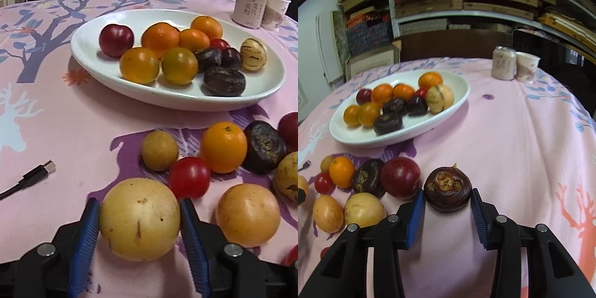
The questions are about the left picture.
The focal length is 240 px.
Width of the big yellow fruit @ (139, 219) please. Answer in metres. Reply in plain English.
Width-wise, the big yellow fruit @ (139, 219) comes in at 0.038m.
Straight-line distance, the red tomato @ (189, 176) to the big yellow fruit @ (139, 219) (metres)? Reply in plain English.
The real-world distance between the red tomato @ (189, 176) and the big yellow fruit @ (139, 219) is approximately 0.056m.
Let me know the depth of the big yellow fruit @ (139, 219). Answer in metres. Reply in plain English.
Seen from the camera, the big yellow fruit @ (139, 219) lies at a depth of 0.102m.
